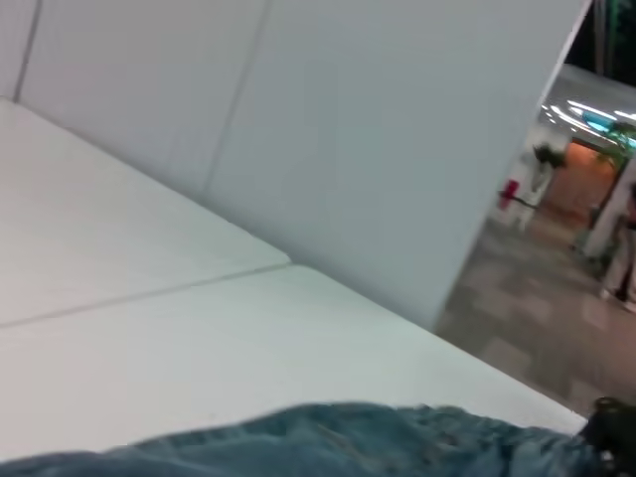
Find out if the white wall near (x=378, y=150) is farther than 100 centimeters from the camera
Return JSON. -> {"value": false}
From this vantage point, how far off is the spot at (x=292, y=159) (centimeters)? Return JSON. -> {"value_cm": 81.6}
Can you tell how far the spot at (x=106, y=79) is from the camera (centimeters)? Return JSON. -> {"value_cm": 89.2}
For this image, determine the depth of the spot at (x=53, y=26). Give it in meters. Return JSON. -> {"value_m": 0.906}
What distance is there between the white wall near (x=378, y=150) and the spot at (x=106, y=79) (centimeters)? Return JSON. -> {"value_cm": 42.0}
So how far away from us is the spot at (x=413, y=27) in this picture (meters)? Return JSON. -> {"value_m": 0.737}
